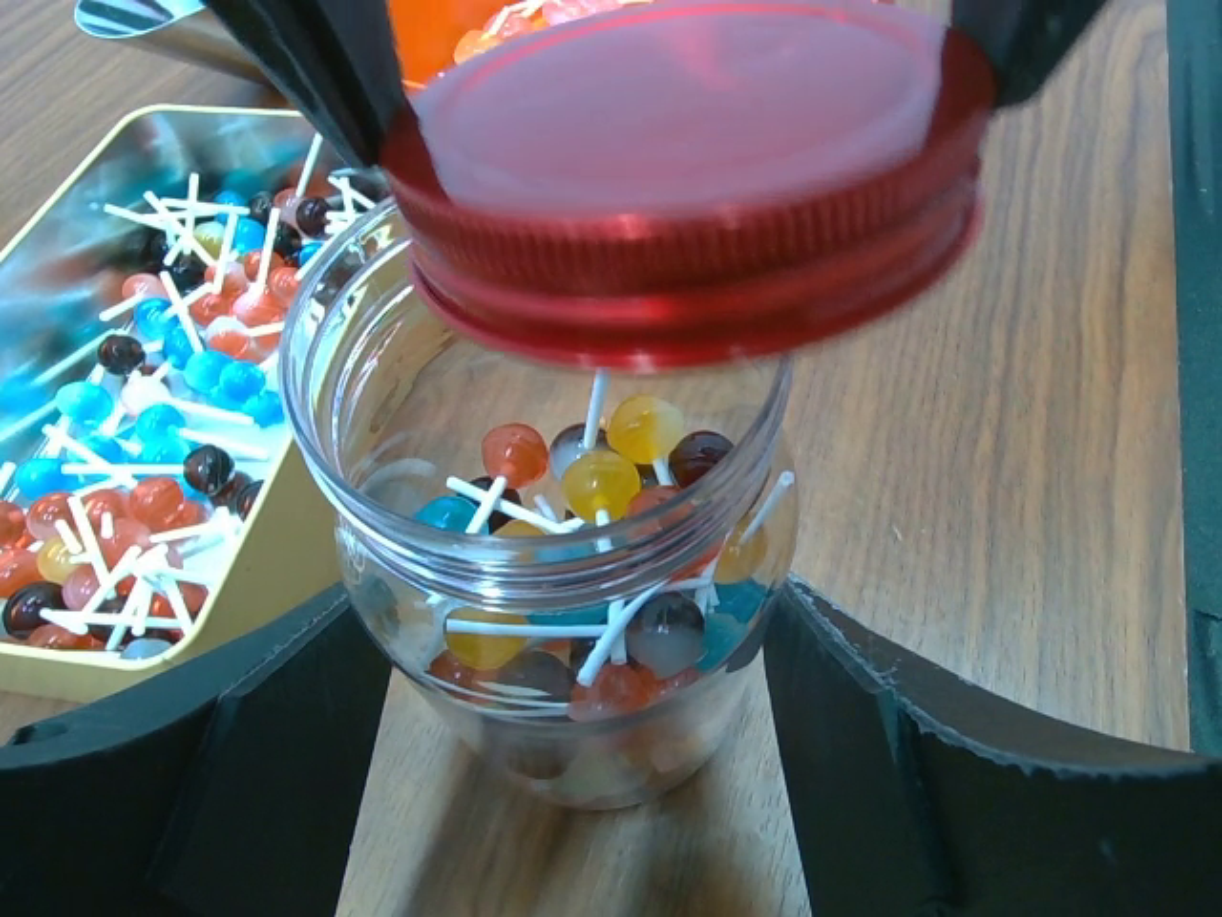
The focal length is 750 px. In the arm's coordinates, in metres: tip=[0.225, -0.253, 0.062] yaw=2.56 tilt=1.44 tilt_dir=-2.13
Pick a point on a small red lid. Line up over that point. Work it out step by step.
Small red lid: pixel (673, 182)
Where the gripper would land: (582, 587)
Error right in the picture: about 0.020 m
Error up in the picture: about -0.007 m, after correcting for the viewing angle (in raw pixels, the point is above the landing spot)
Picture right, in the arm's axes = (cos(yaw), sin(yaw)) = (cos(2.56), sin(2.56)) = (-0.836, 0.549)
Picture up, in the arm's axes = (-sin(yaw), cos(yaw)) = (-0.549, -0.836)
Move = error right * picture right + error up * picture up = 0.020 * (-0.836, 0.549) + (-0.007) * (-0.549, -0.836) = (-0.013, 0.017) m
New position = tip + move = (0.225, -0.253) + (-0.013, 0.017) = (0.212, -0.236) m
Length of the move = sqrt((-0.013)^2 + 0.017^2) = 0.021 m
Lined up already (within 0.02 m)? 0.021 >= 0.02, so no
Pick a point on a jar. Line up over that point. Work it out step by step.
Jar: pixel (596, 717)
Where the gripper would land: (582, 587)
Error right in the picture: about 0.007 m
Error up in the picture: about -0.035 m
Picture right, in the arm's axes = (cos(yaw), sin(yaw)) = (cos(2.56), sin(2.56)) = (-0.836, 0.549)
Picture up, in the arm's axes = (-sin(yaw), cos(yaw)) = (-0.549, -0.836)
Move = error right * picture right + error up * picture up = 0.007 * (-0.836, 0.549) + (-0.035) * (-0.549, -0.836) = (0.013, 0.033) m
New position = tip + move = (0.225, -0.253) + (0.013, 0.033) = (0.238, -0.220) m
Length of the move = sqrt(0.013^2 + 0.033^2) = 0.035 m
Lined up already (within 0.02 m)? 0.035 >= 0.02, so no
